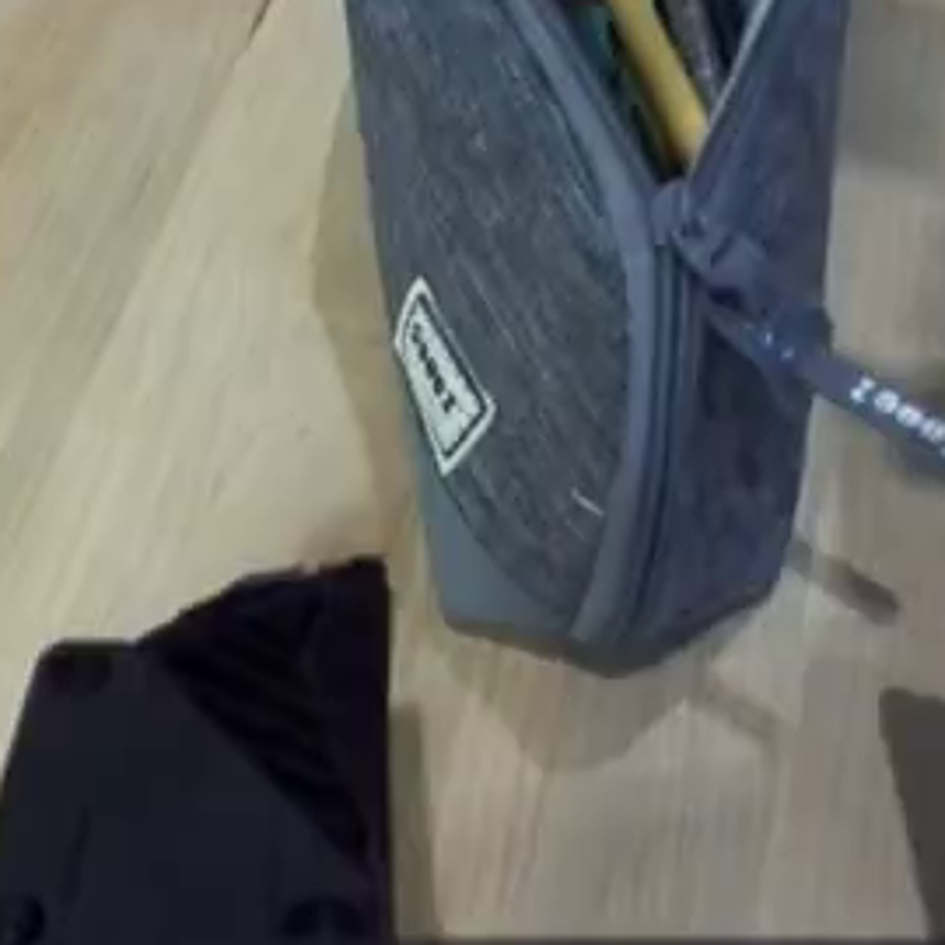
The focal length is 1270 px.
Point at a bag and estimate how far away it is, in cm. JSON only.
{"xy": [617, 358], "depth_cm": 21.9}
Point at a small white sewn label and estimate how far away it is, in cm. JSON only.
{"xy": [453, 400], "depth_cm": 25.9}
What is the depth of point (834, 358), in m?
0.222
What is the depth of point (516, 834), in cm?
26.2
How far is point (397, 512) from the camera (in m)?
0.301
